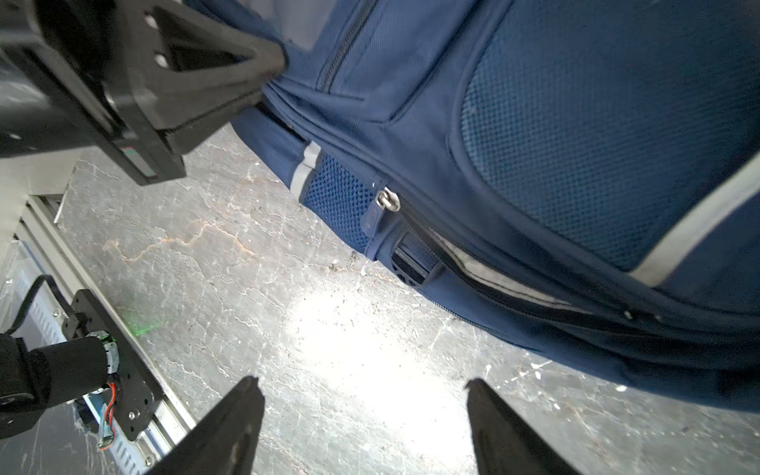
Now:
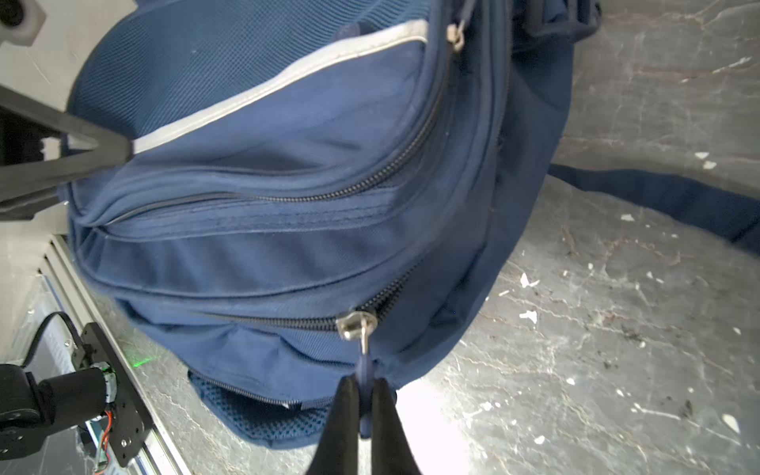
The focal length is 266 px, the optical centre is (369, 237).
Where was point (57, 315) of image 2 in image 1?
[44, 280]
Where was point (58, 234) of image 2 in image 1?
[34, 195]
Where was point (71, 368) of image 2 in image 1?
[63, 339]
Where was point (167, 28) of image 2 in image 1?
out of view
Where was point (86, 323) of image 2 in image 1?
[77, 290]
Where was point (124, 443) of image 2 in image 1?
[131, 416]
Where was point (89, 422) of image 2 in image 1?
[88, 395]
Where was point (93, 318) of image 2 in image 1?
[84, 285]
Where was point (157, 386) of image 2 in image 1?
[166, 354]
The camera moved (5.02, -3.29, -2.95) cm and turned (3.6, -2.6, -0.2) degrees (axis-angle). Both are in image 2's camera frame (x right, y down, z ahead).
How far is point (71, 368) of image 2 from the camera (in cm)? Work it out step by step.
In image 1: (63, 339)
Lens distortion: small, but non-square pixels can throw off triangulation
Estimated depth ≈ 41.3 cm
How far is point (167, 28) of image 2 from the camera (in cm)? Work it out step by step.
In image 1: out of view, so can't triangulate
Estimated depth ≈ 16.5 cm
